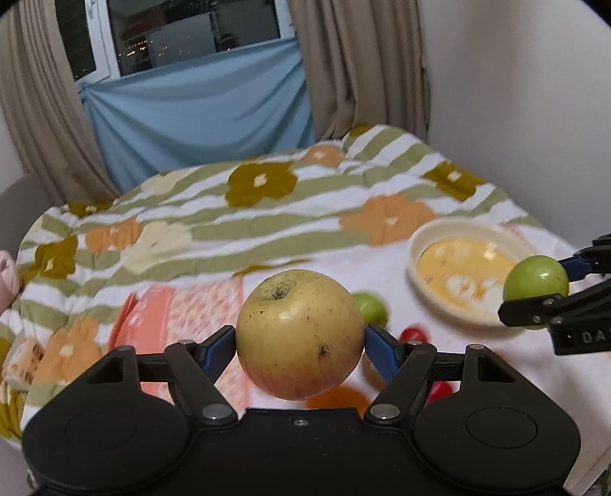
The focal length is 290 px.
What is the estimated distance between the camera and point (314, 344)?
0.404 feet

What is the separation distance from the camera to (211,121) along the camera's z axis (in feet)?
4.219

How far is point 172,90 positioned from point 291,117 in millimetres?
647

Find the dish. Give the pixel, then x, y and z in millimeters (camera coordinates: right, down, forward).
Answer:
[464, 275], at (219, 13, 337)

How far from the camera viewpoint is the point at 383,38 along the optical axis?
1.002m

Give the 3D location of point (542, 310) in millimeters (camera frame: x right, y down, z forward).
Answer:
(142, 27, 121)

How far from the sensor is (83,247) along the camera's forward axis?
78.5 cm

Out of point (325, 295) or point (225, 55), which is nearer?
point (325, 295)

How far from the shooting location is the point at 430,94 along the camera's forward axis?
1177 millimetres

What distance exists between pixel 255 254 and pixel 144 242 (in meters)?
0.410

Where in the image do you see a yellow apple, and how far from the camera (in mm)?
(300, 334), 123 mm

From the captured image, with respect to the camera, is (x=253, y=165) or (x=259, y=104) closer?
(x=253, y=165)

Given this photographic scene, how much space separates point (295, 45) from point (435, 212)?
1103mm

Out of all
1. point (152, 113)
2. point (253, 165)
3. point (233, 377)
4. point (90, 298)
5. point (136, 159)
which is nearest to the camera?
point (233, 377)

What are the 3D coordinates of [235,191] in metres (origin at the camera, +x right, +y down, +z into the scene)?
(-0.230, -0.259, 0.963)

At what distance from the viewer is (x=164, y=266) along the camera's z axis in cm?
75.0

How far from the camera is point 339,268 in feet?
1.277

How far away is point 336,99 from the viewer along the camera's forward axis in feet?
3.681

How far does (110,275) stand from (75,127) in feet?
2.891
